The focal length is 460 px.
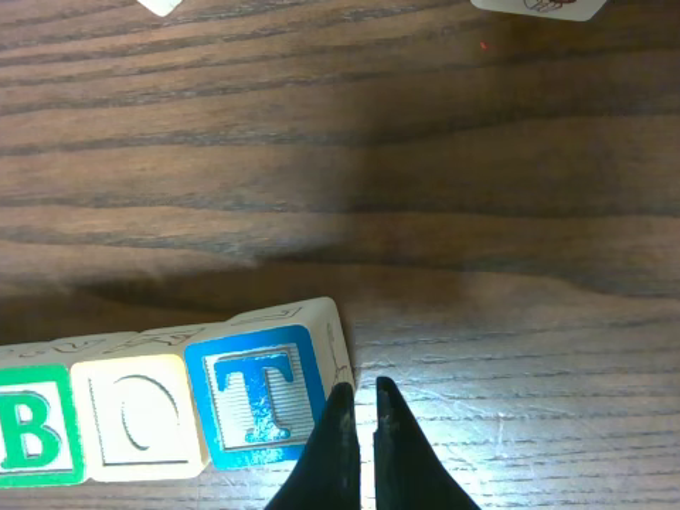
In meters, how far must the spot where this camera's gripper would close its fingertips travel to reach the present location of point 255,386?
0.022

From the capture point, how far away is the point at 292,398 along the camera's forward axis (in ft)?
0.323

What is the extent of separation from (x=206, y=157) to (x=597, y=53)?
0.105m

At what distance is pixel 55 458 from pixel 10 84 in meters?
0.109

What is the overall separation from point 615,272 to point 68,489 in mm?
176

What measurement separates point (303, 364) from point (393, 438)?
32 millimetres

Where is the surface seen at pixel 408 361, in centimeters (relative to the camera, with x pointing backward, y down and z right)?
(-12.6, 2.9, 1.9)

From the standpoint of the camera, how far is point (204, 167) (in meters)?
0.131

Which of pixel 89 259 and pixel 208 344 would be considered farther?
pixel 89 259

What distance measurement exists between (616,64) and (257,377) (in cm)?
11.3

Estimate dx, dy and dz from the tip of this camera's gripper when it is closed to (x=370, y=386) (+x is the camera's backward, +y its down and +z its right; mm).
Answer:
(-33, 2, 6)

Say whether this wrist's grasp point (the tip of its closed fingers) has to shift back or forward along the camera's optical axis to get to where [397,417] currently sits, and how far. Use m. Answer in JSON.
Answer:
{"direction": "back", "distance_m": 0.018}

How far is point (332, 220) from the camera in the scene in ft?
0.413

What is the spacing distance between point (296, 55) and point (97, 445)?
0.110 metres

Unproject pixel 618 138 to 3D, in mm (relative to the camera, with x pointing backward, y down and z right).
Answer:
(-111, -29, 69)

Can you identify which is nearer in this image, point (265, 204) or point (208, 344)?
point (208, 344)

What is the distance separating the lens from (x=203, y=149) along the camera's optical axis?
0.428 ft

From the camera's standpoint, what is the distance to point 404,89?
0.119 meters

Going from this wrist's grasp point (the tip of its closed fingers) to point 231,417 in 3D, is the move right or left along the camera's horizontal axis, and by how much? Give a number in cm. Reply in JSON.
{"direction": "left", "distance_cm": 2.6}

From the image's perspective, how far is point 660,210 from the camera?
11.1 cm

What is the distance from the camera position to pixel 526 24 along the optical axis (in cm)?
11.3

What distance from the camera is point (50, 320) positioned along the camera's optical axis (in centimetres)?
14.4

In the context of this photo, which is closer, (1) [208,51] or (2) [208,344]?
(2) [208,344]

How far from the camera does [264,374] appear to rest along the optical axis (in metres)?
0.099

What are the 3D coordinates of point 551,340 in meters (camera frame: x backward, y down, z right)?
(-0.118, 0.022, 0.055)
